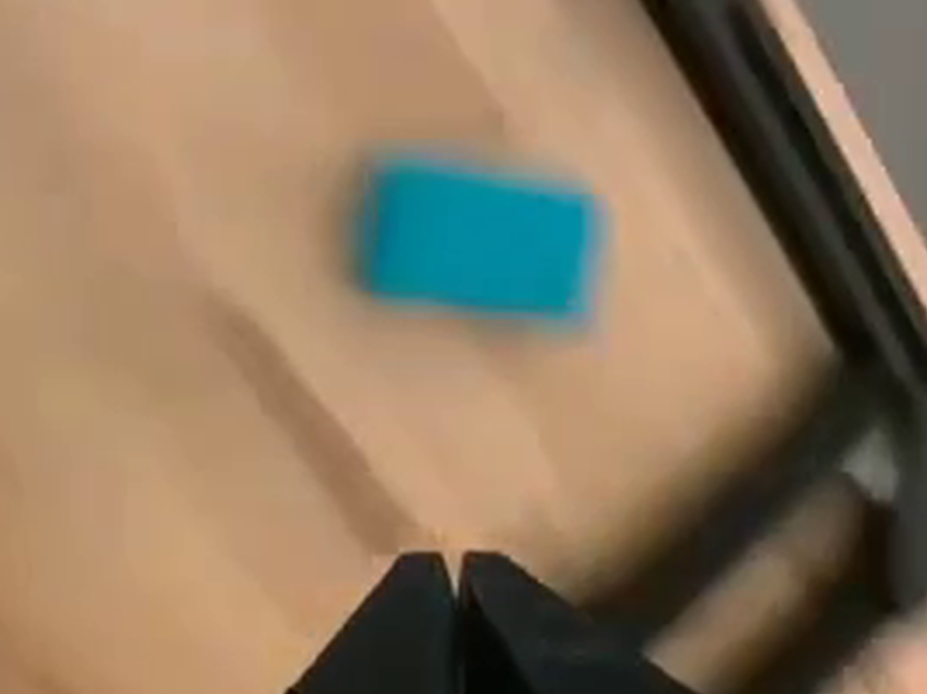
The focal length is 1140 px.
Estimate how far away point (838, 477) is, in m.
0.35
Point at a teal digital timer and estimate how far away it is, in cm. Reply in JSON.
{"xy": [473, 244], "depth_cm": 29.8}
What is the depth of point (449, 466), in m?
0.32
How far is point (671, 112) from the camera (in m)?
0.33
